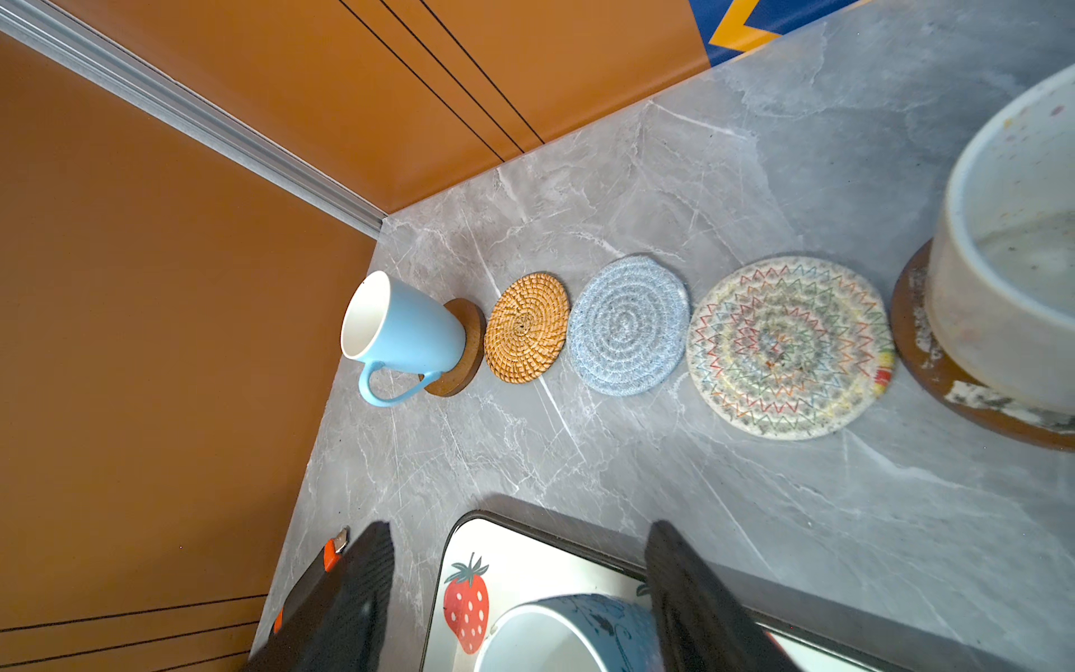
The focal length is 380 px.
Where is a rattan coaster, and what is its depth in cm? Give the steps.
Pixel: (528, 323)
Endpoints: (514, 383), (540, 273)
Apparent span = √((540 − 514)² + (383 − 273)²) = 113 px
True span ≈ 10.6 cm
Distance from the camera = focal length × true span ÷ apparent span = 380 × 10.6 ÷ 113 = 35.6 cm
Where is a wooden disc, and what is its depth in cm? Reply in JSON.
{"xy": [938, 374], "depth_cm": 17.6}
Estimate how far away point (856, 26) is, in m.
0.26
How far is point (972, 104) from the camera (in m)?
0.21
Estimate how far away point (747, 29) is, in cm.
32.3
